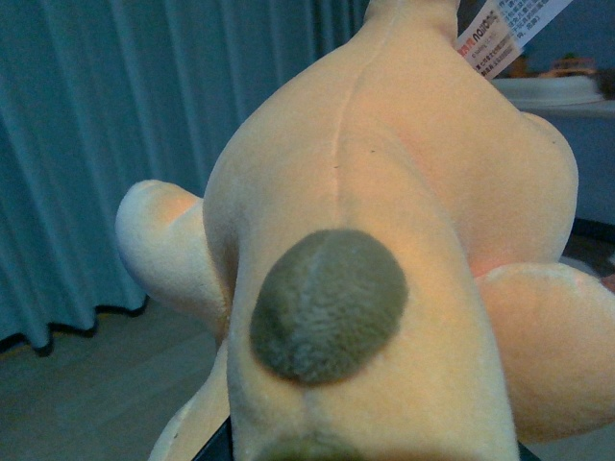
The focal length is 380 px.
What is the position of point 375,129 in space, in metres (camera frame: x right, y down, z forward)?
(0.014, -0.023, 0.082)

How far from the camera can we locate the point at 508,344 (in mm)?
81

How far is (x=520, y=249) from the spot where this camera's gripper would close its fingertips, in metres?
0.05

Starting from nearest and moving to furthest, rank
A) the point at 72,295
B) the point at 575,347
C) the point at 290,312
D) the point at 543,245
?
the point at 290,312, the point at 575,347, the point at 543,245, the point at 72,295

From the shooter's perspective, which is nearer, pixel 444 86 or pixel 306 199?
pixel 306 199

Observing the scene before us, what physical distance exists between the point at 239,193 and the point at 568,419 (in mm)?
84

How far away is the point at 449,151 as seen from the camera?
9.3 cm

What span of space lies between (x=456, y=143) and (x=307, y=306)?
0.06 metres

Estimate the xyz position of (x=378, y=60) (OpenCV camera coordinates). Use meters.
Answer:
(0.019, -0.047, 0.103)

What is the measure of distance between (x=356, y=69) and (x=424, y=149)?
3.0cm

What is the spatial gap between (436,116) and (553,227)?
47mm

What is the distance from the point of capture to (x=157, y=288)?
12.2 cm

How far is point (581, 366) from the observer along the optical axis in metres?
0.07

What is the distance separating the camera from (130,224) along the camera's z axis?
12.6 centimetres

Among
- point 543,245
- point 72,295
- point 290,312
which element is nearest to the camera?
point 290,312

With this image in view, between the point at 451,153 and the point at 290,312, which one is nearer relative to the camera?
the point at 290,312

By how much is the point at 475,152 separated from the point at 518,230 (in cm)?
2.5

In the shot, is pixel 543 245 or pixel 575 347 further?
pixel 543 245

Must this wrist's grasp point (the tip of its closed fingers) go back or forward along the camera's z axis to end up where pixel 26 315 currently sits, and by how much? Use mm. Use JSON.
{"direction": "forward", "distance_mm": 891}

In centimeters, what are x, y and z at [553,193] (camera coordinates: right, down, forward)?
(6.9, -1.2, 10.7)

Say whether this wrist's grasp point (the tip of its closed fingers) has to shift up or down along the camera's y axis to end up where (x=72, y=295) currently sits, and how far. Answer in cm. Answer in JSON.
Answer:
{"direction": "down", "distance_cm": 14.0}

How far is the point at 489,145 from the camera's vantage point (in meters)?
0.10

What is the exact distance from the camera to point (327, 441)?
0.165 feet

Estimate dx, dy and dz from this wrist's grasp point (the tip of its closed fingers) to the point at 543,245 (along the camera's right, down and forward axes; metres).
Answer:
(0.058, -0.019, 0.006)

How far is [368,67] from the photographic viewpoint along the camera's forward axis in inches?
3.97

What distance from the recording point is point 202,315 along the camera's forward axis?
4.64 inches
